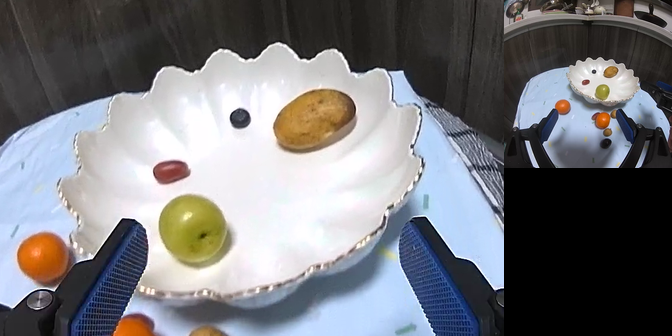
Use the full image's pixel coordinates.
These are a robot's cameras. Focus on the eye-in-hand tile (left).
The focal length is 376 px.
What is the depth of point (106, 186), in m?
0.297
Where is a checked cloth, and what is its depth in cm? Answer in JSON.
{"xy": [480, 163], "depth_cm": 30.5}
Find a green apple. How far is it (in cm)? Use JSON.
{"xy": [192, 226], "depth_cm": 24.0}
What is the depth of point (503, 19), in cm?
31.4
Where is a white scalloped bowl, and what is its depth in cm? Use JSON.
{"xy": [122, 138], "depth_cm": 33.9}
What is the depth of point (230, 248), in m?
0.267
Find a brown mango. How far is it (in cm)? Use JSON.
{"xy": [315, 120], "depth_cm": 32.7}
